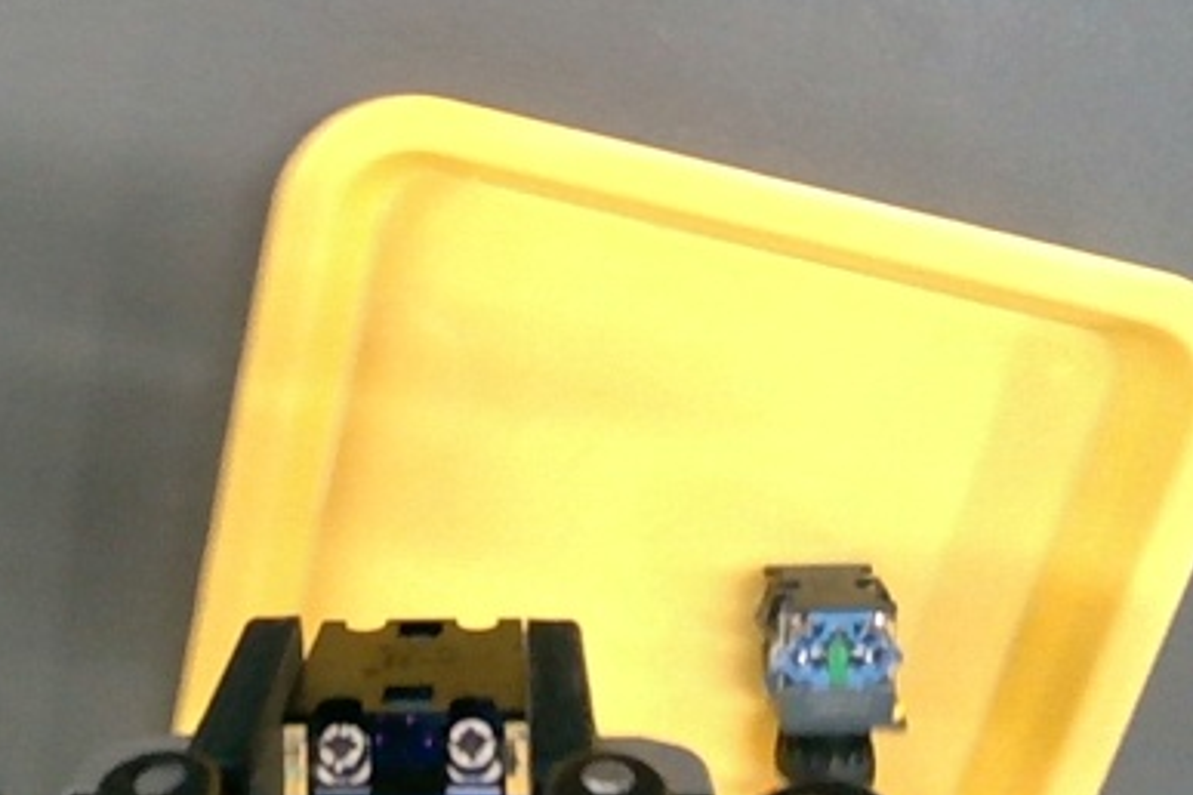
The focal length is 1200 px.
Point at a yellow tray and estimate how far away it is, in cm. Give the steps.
Pixel: (568, 374)
Edge pixels: (239, 397), (1178, 593)
Size in the image = √((1178 - 239)² + (593 - 397)²) = 959 px
Physical size ≈ 26.2 cm
Depth = focal length · physical size / size in the image = 1200 · 26.2 / 959 = 32.8 cm
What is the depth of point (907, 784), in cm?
37.4
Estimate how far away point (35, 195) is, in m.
0.35
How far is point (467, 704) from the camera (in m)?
0.13
